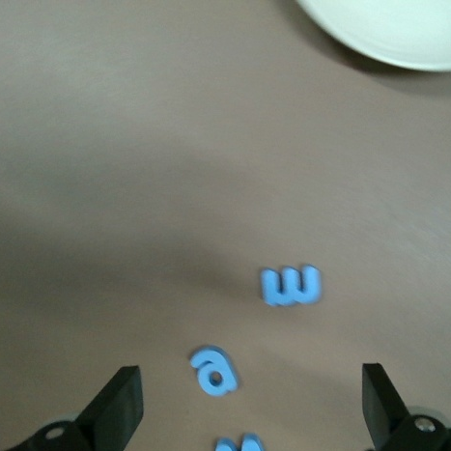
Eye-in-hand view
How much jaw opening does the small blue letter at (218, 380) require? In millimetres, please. About 26 mm.
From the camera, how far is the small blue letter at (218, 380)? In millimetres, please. It's about 263 mm away.
